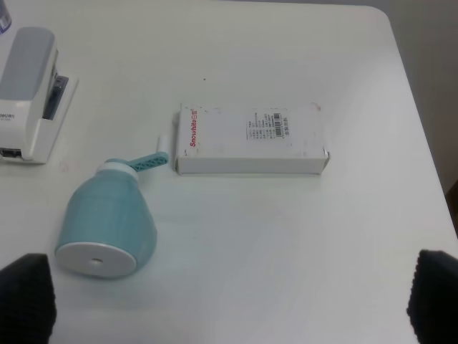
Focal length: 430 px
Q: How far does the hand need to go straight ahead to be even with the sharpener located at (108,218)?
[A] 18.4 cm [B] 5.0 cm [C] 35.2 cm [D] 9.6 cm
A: [A] 18.4 cm
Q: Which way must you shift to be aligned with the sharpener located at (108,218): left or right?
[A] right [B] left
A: [B] left
